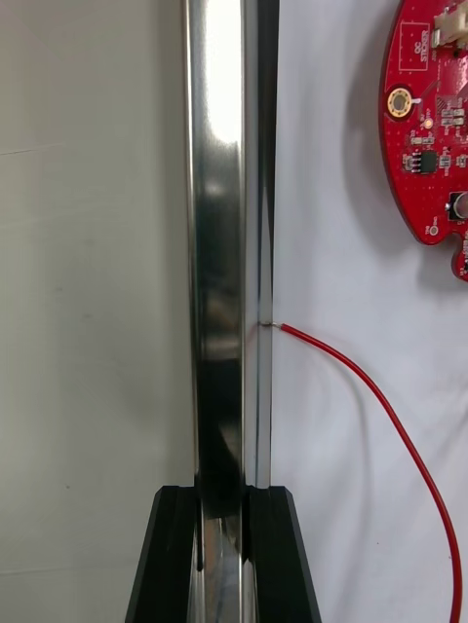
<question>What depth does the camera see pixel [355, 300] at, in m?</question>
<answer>approximately 0.113m</answer>
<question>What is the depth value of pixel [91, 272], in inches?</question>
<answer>approximately 4.3in</answer>
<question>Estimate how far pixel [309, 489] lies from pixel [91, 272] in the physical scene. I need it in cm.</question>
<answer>approximately 9.8cm</answer>
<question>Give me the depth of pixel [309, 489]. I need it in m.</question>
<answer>approximately 0.127m</answer>
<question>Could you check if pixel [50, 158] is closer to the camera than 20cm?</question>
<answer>yes</answer>
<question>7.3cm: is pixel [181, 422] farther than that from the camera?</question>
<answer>yes</answer>
